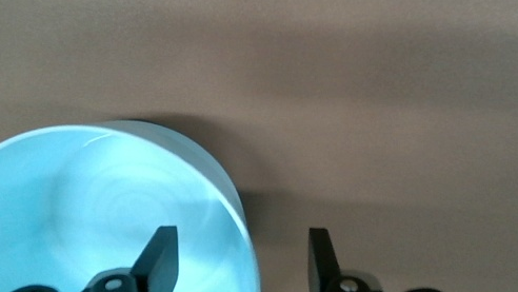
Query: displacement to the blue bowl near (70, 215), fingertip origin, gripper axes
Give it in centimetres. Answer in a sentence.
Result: To land the fingertips on the blue bowl near (70, 215), translate the gripper 8.2 cm to the left, 0.4 cm up and 2.4 cm forward.
